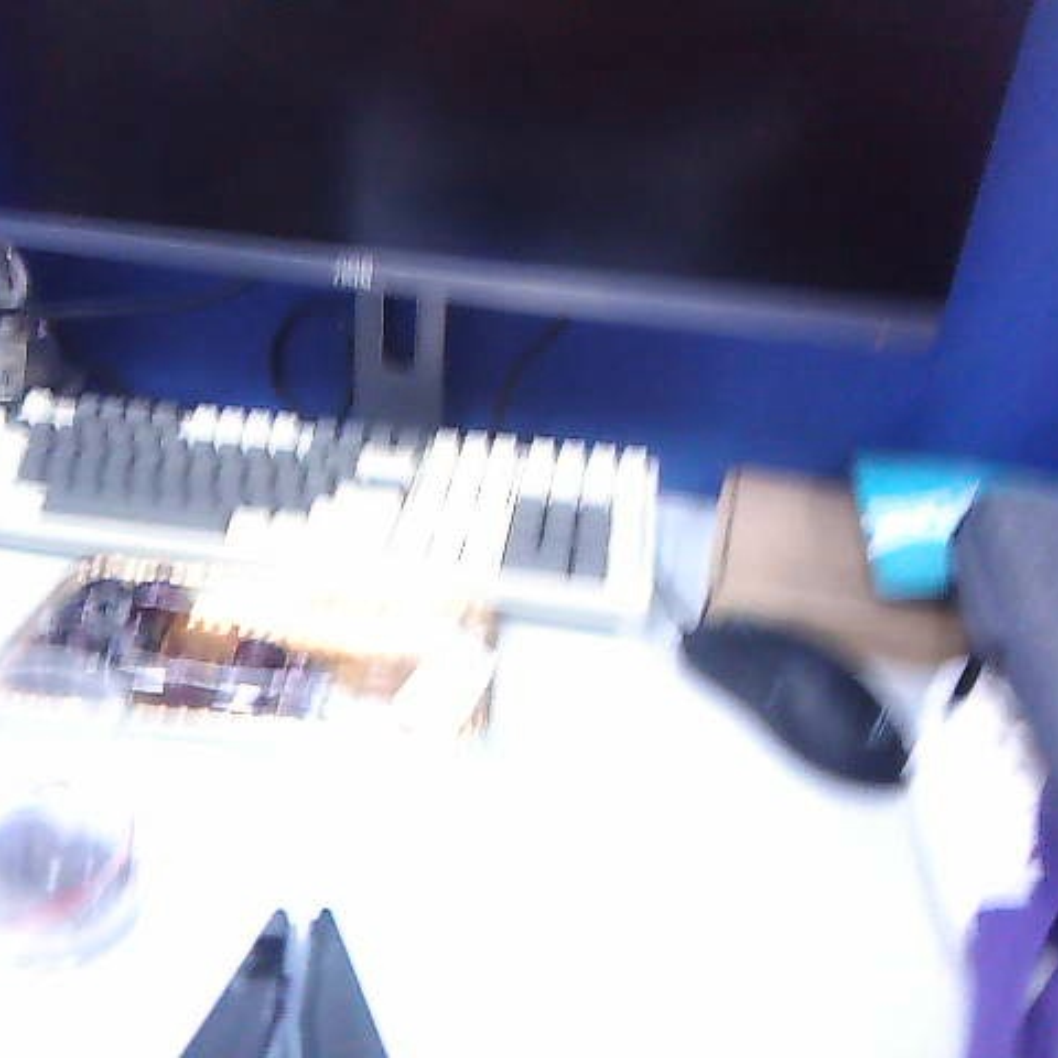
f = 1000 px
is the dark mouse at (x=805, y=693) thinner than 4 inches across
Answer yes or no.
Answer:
yes
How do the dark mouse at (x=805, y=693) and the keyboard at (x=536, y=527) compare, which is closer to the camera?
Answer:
the dark mouse
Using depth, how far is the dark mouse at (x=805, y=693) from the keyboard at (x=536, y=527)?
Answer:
about 18 centimeters
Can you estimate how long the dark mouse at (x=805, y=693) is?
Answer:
about 11 centimeters
